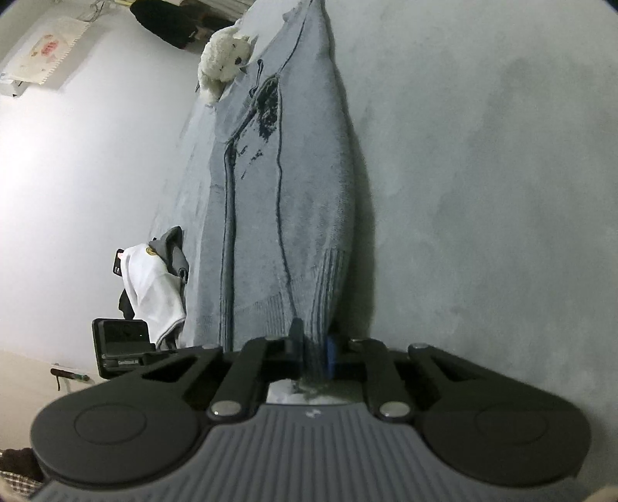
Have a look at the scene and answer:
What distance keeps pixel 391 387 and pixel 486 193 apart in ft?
0.26

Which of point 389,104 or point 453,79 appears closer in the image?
point 453,79

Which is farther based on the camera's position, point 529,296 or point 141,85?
point 141,85

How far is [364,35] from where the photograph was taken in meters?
0.18

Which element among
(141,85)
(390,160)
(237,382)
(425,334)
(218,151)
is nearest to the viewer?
(237,382)

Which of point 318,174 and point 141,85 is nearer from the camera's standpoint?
point 318,174

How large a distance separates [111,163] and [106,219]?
402 mm

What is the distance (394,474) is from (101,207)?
2.04m

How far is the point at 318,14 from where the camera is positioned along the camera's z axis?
0.25 meters

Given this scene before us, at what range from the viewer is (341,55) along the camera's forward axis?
0.20 meters

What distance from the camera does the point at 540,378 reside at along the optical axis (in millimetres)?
63

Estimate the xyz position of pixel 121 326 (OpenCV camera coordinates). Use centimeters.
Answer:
(-26.8, 9.9, 33.2)

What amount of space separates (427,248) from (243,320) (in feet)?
0.52

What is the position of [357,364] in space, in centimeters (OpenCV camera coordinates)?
(1.4, 3.3, 8.3)

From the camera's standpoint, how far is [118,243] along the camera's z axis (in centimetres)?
155.8

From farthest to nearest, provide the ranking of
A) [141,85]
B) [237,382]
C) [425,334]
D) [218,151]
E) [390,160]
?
[141,85] → [218,151] → [390,160] → [425,334] → [237,382]

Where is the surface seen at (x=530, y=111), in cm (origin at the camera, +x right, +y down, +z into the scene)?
(8.6, -5.7, 7.7)

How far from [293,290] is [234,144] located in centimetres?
26.0

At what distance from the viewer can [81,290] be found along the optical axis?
4.538 feet

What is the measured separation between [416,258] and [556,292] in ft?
0.20

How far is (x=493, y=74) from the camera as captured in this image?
9.2 centimetres

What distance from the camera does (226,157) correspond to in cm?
34.0

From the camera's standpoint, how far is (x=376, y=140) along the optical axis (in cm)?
14.8
